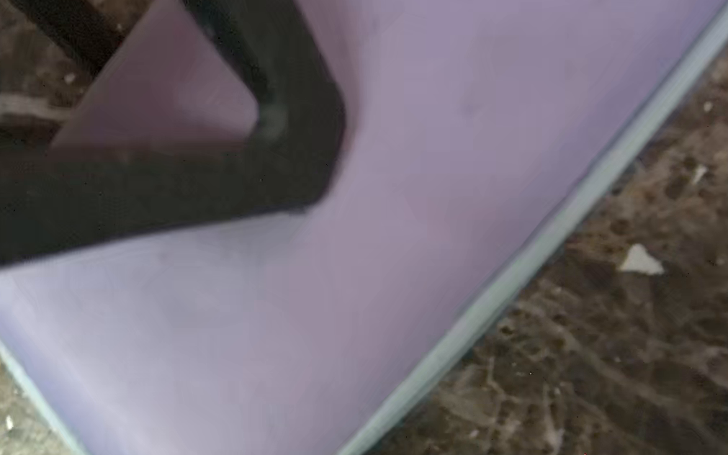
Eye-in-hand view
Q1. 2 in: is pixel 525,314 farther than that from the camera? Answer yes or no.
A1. Yes

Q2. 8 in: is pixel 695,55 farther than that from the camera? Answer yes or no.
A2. No

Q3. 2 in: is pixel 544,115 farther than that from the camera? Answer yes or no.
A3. Yes

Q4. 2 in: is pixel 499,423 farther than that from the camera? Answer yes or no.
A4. Yes

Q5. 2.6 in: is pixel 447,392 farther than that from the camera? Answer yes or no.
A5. Yes

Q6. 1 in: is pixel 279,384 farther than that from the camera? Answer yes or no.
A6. Yes

